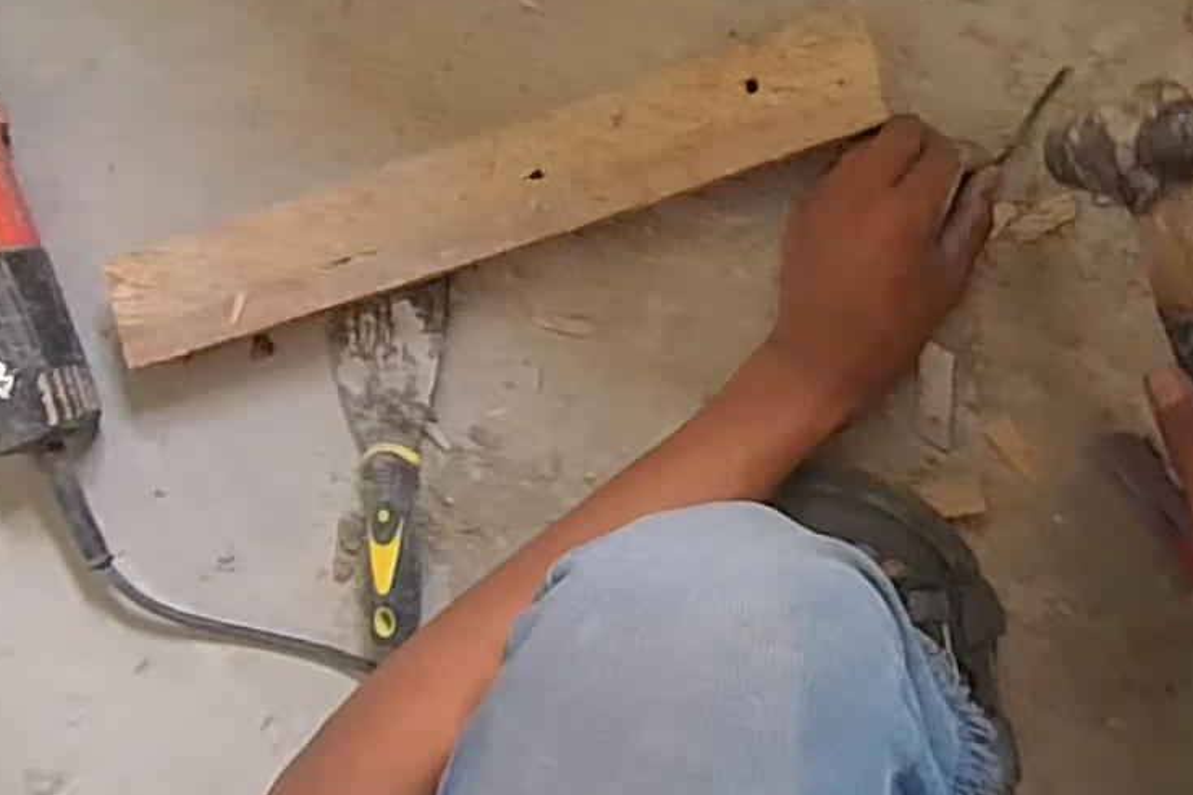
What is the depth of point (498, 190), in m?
0.504
